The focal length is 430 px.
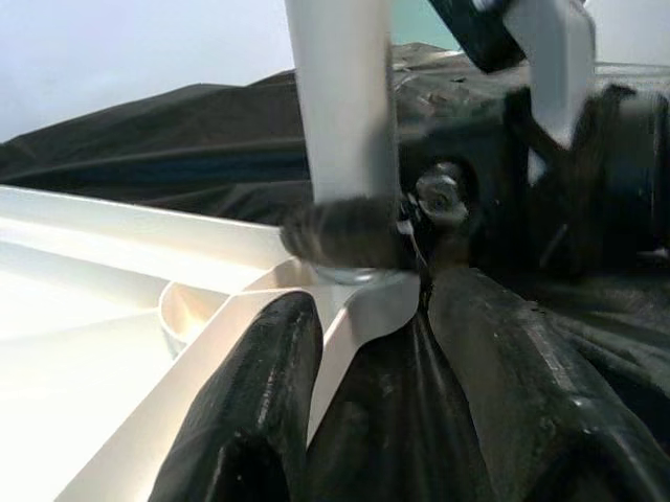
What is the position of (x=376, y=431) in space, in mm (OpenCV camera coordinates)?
(13, 65, 153)

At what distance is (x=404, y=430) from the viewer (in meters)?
0.152

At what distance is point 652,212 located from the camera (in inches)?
4.83

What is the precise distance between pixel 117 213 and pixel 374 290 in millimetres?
174

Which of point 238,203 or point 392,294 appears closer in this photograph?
point 392,294

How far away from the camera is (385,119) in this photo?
149 mm

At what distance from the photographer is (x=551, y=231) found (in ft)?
0.434

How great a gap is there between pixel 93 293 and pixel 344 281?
0.137 meters

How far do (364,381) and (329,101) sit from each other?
0.106m

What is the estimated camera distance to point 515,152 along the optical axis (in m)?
0.129

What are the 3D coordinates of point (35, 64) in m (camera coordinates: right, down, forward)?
(-0.332, -0.204, 0.468)

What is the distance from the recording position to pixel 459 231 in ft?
0.499

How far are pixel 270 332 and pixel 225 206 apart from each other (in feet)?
0.729

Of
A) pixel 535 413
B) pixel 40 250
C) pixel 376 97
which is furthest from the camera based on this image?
pixel 40 250

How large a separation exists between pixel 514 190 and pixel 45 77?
0.544 m

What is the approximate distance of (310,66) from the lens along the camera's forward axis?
14.1 cm

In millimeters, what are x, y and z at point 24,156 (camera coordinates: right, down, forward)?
(-307, -92, 418)

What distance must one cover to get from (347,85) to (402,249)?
0.061 metres

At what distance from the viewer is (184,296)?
19.0 cm

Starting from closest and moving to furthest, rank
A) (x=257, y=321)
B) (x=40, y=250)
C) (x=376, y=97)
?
(x=257, y=321)
(x=376, y=97)
(x=40, y=250)

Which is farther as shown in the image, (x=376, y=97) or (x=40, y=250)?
(x=40, y=250)

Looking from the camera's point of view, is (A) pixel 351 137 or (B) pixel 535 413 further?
(A) pixel 351 137

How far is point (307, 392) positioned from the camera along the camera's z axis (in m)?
0.080
